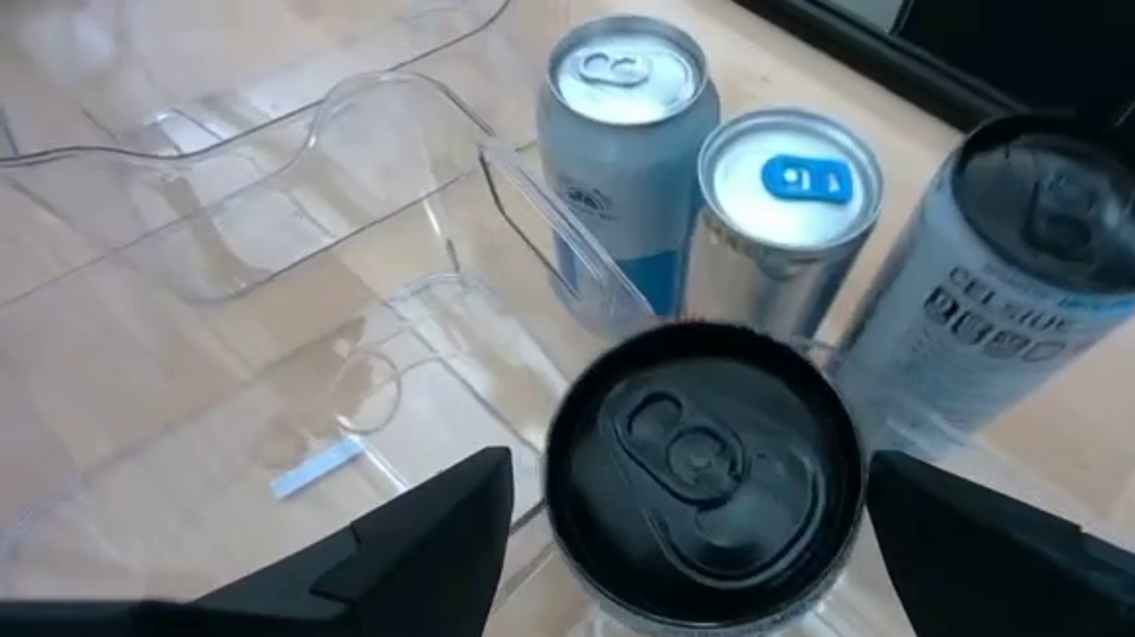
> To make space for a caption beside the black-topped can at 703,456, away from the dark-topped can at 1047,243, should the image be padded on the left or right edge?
left
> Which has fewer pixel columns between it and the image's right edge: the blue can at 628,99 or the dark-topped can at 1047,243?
the dark-topped can
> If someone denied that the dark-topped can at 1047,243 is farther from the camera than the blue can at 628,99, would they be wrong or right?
right
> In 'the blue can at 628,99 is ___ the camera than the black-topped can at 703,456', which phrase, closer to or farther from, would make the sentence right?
farther from
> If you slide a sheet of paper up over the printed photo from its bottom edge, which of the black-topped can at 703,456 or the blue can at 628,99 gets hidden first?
the black-topped can
